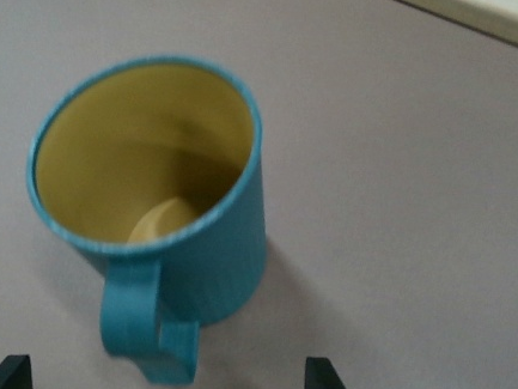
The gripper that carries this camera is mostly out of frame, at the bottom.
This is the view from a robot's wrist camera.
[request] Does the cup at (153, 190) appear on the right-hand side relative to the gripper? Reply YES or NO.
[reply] NO
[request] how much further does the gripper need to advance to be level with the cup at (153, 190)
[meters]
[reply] 0.08 meters forward.
